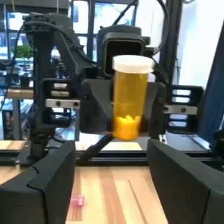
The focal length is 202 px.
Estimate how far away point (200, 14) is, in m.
3.476
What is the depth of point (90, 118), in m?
0.212
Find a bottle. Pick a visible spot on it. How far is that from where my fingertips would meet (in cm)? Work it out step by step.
Where the fingertips would meet: pixel (111, 149), depth ≈ 11.0 cm
Bottle: pixel (130, 95), depth ≈ 14.0 cm
Forward = object depth - fingertip depth = 14.0 - 11.0 = 3.0 cm
Right of the fingertips ≈ 1.7 cm
Down from the fingertips ≈ -3.2 cm
Straight-line distance = √(forward² + right² + down²) = √(3.0² + 1.7² + (-3.2)²) = 4.7 cm
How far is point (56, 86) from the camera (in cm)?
23.5
